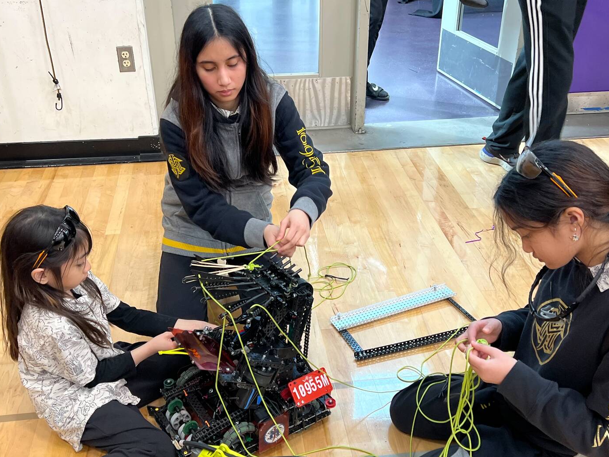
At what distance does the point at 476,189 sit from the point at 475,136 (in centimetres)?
64

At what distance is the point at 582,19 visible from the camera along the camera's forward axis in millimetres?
3570

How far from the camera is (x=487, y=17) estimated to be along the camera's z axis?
153 inches

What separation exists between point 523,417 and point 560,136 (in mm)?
2286

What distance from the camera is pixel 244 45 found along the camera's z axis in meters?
1.80

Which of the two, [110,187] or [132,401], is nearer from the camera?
[132,401]

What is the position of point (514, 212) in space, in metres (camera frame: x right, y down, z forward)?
(0.41, -0.03, 1.29)

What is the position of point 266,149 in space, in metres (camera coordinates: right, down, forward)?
(-0.11, -0.24, 2.01)

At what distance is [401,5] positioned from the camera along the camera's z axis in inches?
252

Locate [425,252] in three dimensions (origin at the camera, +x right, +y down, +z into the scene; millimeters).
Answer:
(474, 93, 2604)

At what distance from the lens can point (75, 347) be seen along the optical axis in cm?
159

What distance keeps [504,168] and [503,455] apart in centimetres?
208

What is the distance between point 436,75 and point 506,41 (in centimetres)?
89

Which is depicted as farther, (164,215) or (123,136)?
(123,136)

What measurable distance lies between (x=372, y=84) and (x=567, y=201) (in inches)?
124

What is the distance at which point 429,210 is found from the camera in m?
2.92

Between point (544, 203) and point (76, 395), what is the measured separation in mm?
1195

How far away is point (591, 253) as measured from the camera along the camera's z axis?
1311 millimetres

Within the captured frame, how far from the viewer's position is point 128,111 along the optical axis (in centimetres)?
334

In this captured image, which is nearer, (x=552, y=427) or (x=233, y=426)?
(x=552, y=427)

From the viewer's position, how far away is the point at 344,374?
199cm

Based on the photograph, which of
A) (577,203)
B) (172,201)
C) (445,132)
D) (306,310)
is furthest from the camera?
(445,132)

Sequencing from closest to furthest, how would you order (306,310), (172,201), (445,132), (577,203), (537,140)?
(577,203) < (306,310) < (172,201) < (537,140) < (445,132)
